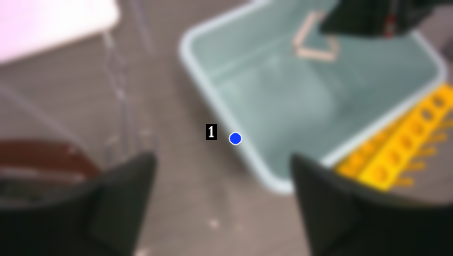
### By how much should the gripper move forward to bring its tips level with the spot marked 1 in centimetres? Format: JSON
{"estimate_cm": 6.2}

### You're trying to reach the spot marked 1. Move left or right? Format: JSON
{"estimate": "right"}

